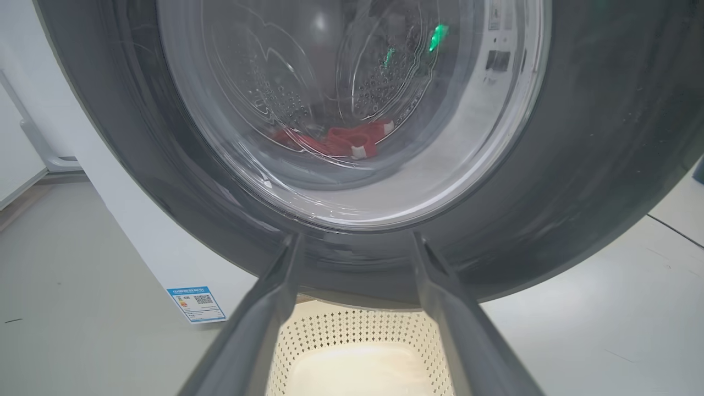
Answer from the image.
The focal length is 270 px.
Figure out whether the surface at (192, 279) or the surface at (94, 239) is nearer the camera.
Options: the surface at (94, 239) | the surface at (192, 279)

the surface at (192, 279)

From where this photo was taken, how far away is the surface at (104, 179)?
Options: 11.2 in | 6.3 in

11.2 in

Is the surface at (182, 336) more than 8.3 in from where the picture was taken?
Options: No | Yes

Yes

Work out how far the surface at (381, 371) is from the surface at (182, 336).
Options: 14.1 in | 26.8 in

14.1 in

Give the 3D distance separating the surface at (104, 179) and the surface at (192, 279).
Options: 7.2 in | 12.2 in | 4.3 in | 2.5 in

7.2 in

